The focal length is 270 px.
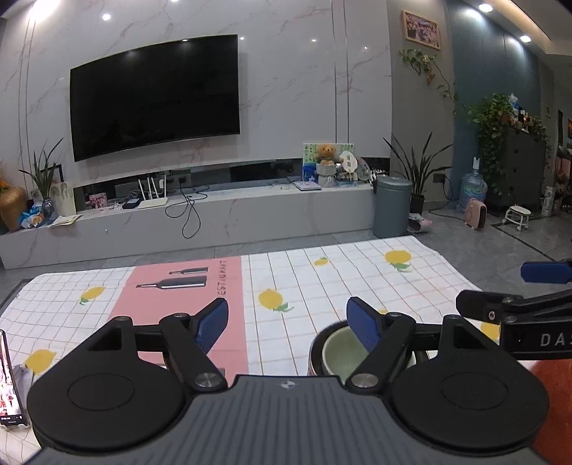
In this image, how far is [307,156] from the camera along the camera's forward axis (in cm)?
179.1

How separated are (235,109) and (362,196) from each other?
3.289ft

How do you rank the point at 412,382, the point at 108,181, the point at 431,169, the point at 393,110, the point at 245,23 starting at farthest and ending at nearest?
the point at 431,169 → the point at 393,110 → the point at 108,181 → the point at 245,23 → the point at 412,382

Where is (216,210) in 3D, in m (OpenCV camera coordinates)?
(-0.421, -0.173, 1.562)

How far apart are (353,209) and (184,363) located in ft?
5.80

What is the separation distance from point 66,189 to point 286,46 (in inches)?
73.41

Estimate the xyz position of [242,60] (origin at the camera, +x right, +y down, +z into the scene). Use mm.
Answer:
(-289, -1168, 1441)

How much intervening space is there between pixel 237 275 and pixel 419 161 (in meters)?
1.91

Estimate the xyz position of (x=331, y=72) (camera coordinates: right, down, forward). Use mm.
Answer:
(317, -1176, 1597)

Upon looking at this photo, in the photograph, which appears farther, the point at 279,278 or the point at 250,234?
the point at 250,234

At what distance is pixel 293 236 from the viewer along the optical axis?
68.40 inches

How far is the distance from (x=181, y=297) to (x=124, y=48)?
1789 millimetres

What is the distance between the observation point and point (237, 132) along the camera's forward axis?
5.096 feet

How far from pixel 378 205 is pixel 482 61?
2123mm

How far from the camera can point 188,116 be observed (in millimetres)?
1441

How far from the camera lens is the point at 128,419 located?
40mm

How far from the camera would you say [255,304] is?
49.6 centimetres

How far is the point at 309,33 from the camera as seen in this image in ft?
4.74

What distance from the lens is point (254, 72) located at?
1493 millimetres

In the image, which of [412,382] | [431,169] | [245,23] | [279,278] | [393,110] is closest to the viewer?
[412,382]

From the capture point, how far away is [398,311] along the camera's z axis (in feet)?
1.51

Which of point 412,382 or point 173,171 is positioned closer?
point 412,382
